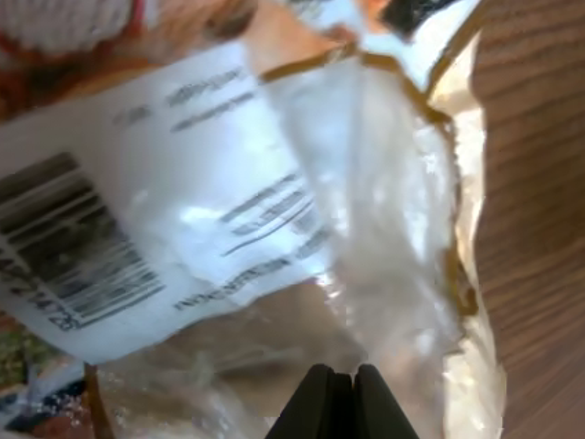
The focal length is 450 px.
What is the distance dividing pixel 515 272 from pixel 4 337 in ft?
0.55

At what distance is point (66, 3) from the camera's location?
0.282 feet

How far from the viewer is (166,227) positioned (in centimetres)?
9.4

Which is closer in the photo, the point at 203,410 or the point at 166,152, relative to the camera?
the point at 166,152

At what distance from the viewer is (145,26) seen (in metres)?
0.09

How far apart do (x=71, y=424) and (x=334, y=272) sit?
2.77 inches

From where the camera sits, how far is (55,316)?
0.10 metres

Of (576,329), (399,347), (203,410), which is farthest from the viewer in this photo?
(576,329)

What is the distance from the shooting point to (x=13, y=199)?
8.4 cm

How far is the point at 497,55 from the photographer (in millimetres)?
140

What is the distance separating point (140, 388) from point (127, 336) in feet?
0.05

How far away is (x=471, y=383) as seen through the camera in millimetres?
159

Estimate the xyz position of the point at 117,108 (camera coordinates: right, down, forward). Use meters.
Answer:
(-0.032, -0.020, 0.087)

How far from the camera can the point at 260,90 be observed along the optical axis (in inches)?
3.79

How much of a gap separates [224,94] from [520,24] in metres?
0.11

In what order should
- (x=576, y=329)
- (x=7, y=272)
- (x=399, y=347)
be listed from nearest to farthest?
(x=7, y=272) → (x=399, y=347) → (x=576, y=329)

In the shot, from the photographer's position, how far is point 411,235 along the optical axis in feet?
0.43

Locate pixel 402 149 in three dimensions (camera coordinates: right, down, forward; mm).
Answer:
(31, -20, 123)

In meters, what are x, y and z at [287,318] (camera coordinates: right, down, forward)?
(-0.001, 0.026, 0.121)

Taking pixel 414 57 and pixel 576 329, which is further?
pixel 576 329

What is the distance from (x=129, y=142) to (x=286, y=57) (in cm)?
3.9

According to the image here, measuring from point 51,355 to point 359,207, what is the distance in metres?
0.08

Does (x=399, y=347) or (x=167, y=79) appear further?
(x=399, y=347)
